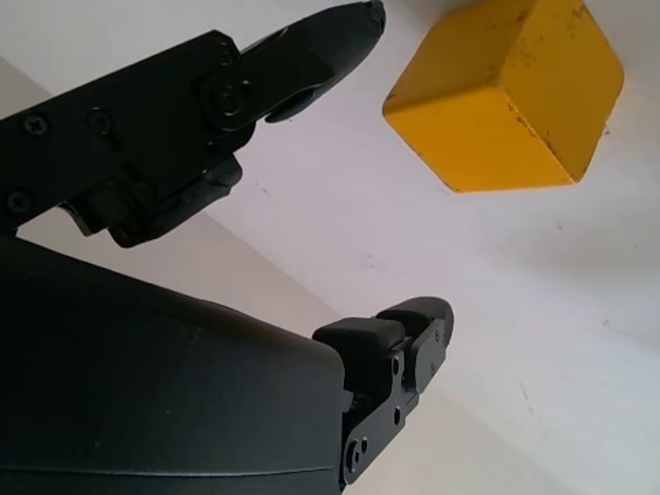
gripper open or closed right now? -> open
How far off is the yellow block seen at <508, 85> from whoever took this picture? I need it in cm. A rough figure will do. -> 15 centimetres
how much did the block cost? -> can't tell from a photo
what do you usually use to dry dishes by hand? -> a dish towel
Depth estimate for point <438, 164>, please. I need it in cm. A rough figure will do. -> 19 centimetres
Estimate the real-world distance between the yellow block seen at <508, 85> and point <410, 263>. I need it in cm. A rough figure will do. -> 28 centimetres
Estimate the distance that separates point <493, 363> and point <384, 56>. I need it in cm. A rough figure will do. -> 37 centimetres
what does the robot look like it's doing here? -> It seems to be reaching to pick up a yellow block.
